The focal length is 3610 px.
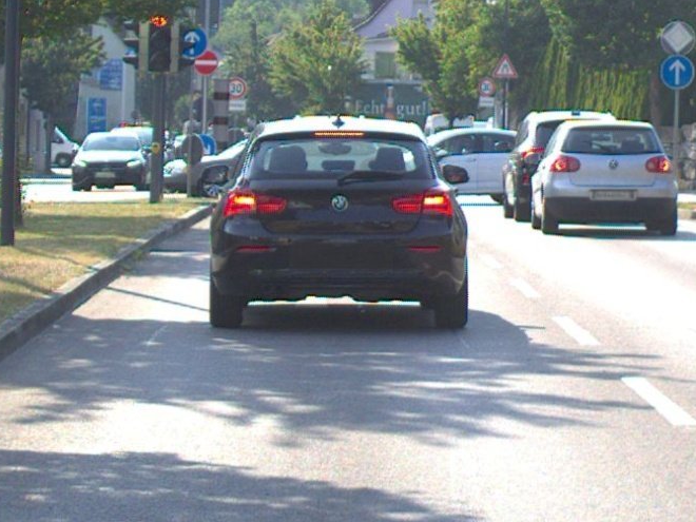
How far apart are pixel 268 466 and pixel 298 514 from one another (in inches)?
72.5

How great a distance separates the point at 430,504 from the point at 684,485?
119cm

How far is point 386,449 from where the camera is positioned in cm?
1593

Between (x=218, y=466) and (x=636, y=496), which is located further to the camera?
(x=218, y=466)

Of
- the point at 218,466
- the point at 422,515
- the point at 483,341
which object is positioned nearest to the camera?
the point at 422,515

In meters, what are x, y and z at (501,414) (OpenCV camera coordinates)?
(0.75, 0.75, 17.65)

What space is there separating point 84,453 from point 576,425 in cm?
260

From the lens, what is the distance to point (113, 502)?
45.4ft

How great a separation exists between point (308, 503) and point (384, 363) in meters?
7.63

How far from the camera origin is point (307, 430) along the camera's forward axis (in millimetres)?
16806

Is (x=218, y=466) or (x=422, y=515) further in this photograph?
(x=218, y=466)

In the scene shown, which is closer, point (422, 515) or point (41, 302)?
point (422, 515)

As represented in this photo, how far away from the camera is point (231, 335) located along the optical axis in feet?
78.1

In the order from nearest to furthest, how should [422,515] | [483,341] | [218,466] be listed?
[422,515], [218,466], [483,341]

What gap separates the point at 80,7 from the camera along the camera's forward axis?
134 ft

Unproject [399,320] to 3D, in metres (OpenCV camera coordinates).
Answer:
(0.37, 0.42, 26.03)

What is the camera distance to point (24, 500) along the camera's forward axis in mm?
13737

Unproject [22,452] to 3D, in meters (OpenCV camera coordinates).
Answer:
(-1.40, 0.82, 15.62)

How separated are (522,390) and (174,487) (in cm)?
509

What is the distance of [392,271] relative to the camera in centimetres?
2385

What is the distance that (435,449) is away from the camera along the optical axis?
15886mm

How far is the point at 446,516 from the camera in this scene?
44.0 feet

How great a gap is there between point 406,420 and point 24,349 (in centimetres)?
405
